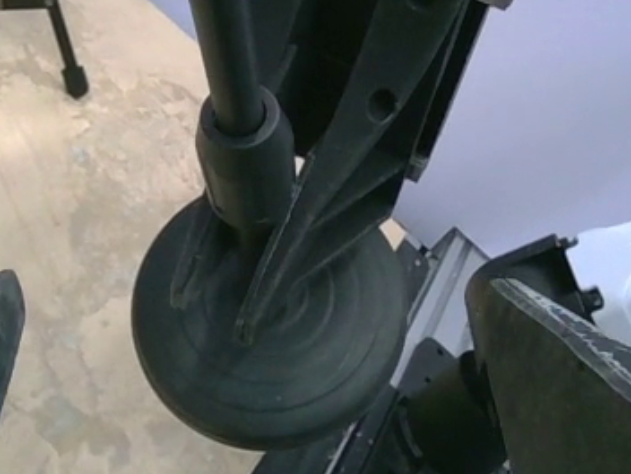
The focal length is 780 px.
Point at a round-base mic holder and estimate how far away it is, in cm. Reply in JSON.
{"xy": [269, 394], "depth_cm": 27.4}
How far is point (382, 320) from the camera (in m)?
0.29
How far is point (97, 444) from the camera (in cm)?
35.5
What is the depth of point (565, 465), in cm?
10.5
